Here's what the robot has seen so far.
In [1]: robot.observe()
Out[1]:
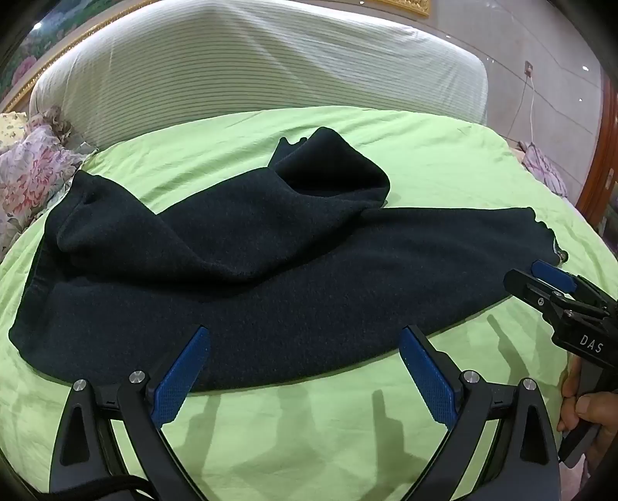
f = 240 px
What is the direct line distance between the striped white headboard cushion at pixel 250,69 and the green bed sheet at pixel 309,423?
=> 61.5 cm
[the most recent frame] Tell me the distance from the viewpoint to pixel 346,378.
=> 12.9 cm
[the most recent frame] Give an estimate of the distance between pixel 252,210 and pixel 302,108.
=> 42.8 cm
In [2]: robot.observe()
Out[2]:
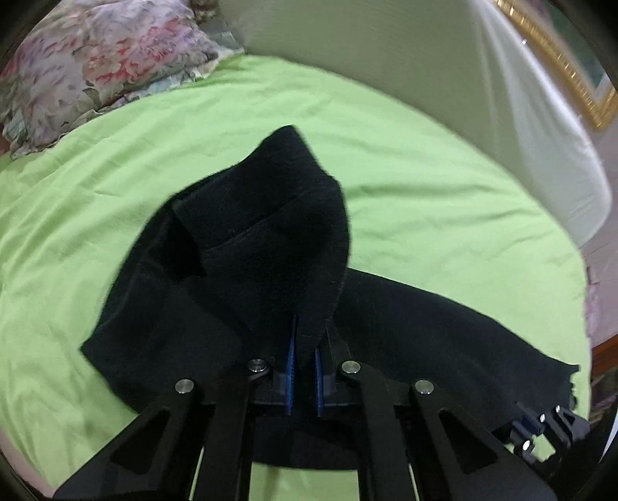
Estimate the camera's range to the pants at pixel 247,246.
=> 13.8 cm
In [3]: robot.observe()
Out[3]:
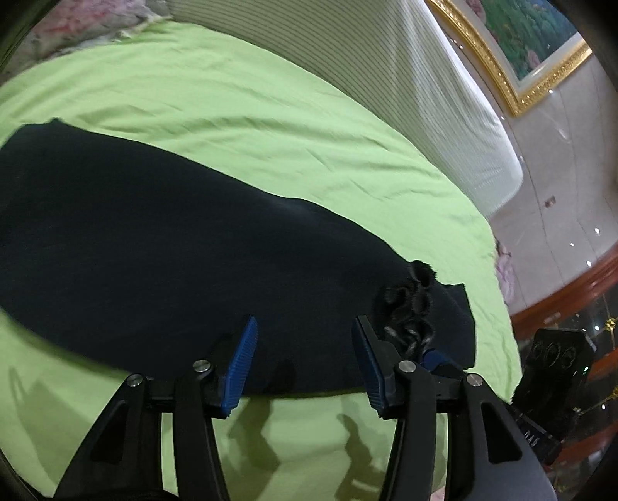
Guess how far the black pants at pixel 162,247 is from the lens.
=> 13.2 cm
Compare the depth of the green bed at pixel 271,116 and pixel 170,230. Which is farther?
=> the green bed at pixel 271,116
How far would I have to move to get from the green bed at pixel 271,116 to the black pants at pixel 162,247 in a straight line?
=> 26.2 cm
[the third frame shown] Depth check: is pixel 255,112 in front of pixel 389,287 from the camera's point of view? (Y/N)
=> N
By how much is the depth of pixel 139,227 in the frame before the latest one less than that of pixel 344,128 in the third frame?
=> 19.9 cm
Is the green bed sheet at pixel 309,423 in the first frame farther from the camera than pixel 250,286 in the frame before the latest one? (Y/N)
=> N
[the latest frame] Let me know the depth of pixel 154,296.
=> 12.0 cm
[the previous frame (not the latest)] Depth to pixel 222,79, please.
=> 32.2 cm
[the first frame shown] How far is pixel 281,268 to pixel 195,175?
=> 24.7 cm
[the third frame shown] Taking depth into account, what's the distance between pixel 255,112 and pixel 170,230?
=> 23.2 cm
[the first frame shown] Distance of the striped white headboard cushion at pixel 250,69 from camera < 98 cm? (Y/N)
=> Y
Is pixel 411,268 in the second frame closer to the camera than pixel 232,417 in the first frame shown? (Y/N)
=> N
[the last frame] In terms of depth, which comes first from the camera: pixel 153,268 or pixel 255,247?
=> pixel 153,268
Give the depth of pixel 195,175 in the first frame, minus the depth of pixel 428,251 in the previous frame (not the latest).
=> 6.5 cm
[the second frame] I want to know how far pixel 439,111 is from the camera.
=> 36.5 cm
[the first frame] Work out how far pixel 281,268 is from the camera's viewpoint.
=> 18.4 cm
